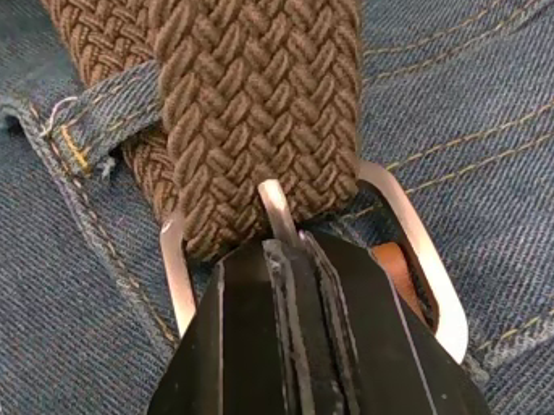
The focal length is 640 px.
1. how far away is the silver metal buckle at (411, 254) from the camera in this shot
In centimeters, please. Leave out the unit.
9.2
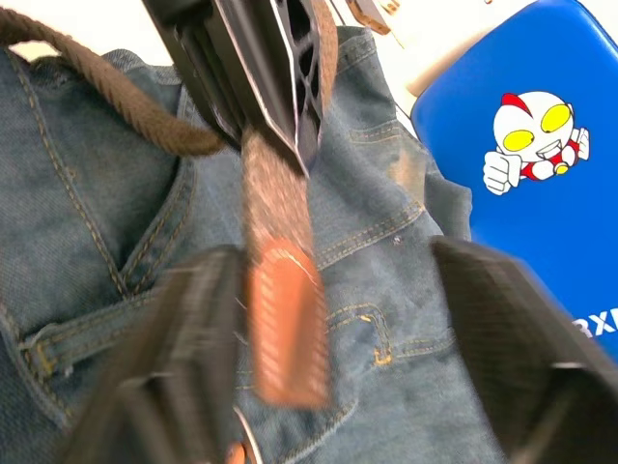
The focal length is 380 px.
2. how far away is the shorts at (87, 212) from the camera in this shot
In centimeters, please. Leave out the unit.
15.1
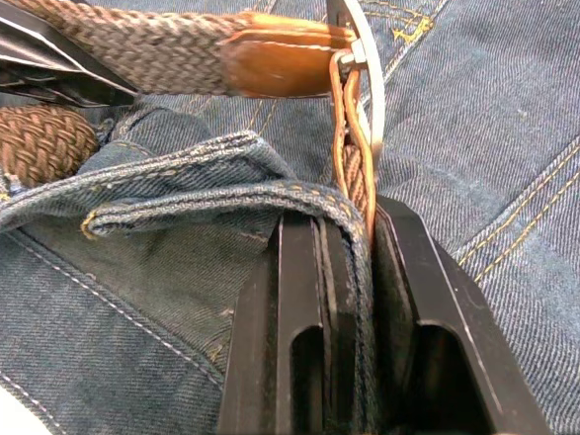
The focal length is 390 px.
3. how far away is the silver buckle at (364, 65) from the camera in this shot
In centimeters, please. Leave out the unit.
9.2
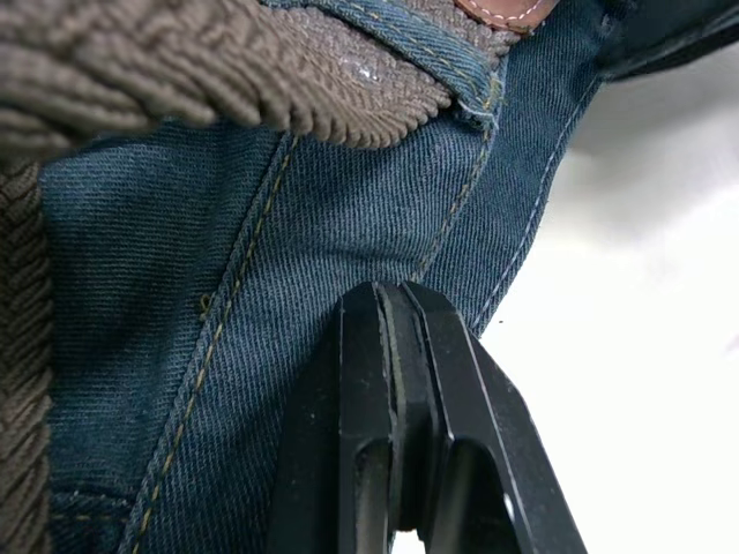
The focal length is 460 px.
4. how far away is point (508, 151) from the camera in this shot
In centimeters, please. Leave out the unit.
11.1
